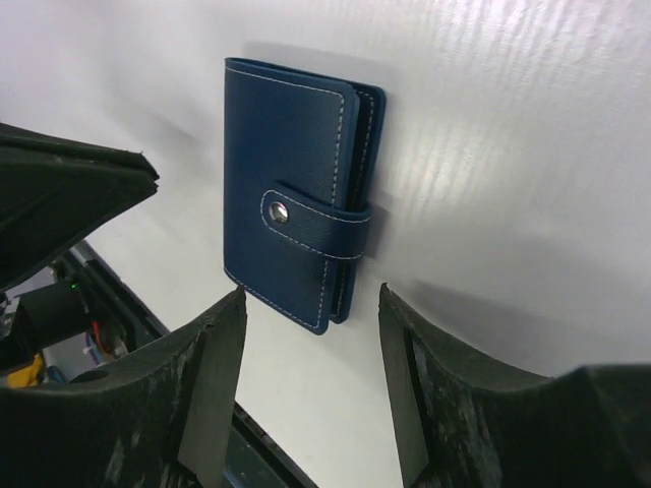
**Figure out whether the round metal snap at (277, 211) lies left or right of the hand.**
left

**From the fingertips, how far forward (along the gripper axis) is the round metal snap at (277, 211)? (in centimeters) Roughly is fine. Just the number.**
3

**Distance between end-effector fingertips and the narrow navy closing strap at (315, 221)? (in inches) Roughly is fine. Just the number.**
1

